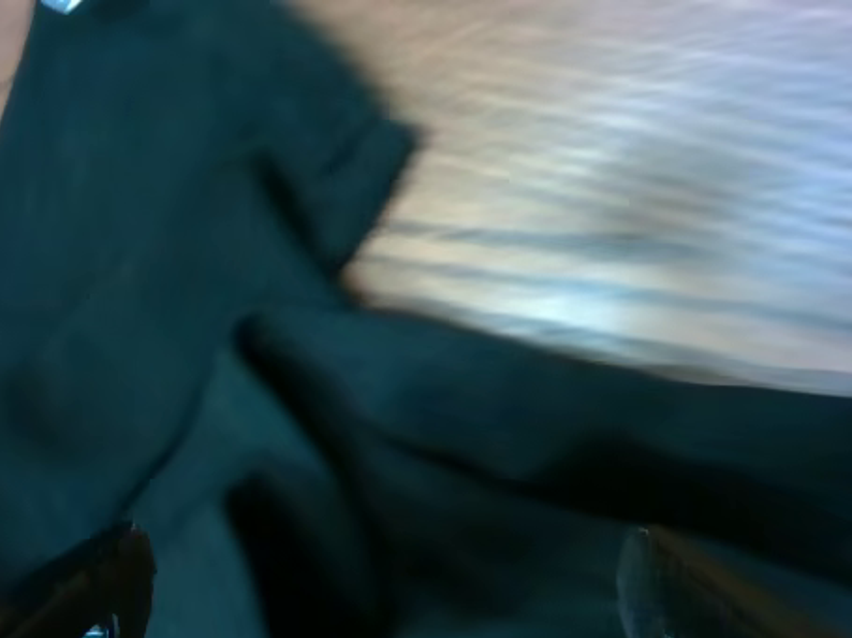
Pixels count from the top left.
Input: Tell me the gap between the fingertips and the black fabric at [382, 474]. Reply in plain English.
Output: Measured at the fingertips, my distance to the black fabric is 3.0 in.
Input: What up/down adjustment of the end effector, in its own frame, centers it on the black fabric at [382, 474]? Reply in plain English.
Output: The TCP, moving up or down in the gripper's frame to center on the black fabric at [382, 474], needs to go 1.4 in down.
